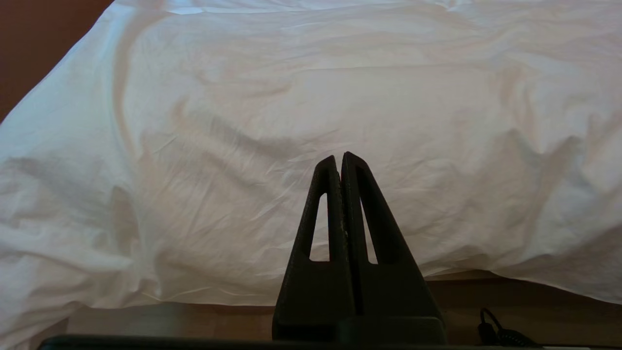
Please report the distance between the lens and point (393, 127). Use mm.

345 millimetres

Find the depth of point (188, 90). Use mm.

384 millimetres

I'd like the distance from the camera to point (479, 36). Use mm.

464 millimetres

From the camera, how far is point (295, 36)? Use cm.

49.4 centimetres

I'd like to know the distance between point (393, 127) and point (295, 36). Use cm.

25.1 centimetres

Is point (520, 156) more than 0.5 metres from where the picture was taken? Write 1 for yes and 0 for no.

0

